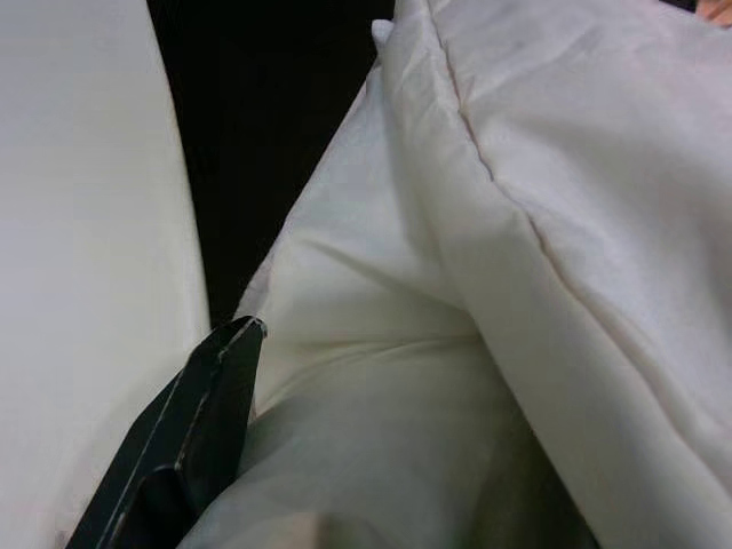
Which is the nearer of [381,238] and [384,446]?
[384,446]

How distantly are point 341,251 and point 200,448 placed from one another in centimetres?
7.0

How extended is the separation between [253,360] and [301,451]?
0.078 feet

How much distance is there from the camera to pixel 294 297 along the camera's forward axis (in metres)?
0.13

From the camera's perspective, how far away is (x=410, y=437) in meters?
0.09

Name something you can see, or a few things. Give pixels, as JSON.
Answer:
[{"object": "pillow fabric", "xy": [549, 172]}]

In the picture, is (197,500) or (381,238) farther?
(381,238)

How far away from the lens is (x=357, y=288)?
0.13 meters

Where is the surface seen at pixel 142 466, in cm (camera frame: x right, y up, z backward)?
(-3.4, -2.9, -6.9)

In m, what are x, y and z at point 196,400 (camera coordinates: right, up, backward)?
(-0.029, -0.021, -0.077)

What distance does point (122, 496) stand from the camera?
0.07 meters

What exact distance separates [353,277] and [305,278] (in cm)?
1.4

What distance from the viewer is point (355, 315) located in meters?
0.13

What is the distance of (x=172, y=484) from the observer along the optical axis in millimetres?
70

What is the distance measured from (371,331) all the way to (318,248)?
2.8 cm

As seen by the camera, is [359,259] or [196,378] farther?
[359,259]

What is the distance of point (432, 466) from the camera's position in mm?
84

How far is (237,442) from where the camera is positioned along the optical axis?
91 mm
